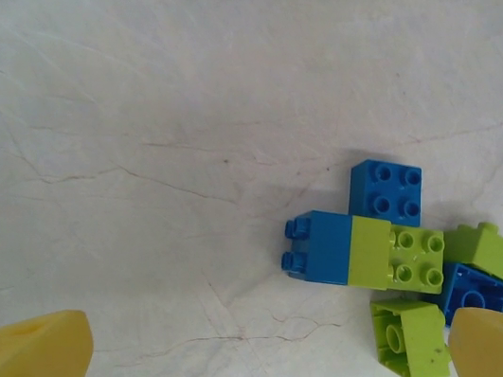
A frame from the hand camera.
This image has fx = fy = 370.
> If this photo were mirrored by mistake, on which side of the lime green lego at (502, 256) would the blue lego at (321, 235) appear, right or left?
right
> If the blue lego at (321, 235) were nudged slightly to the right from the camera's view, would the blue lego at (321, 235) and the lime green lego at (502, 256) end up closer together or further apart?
closer together
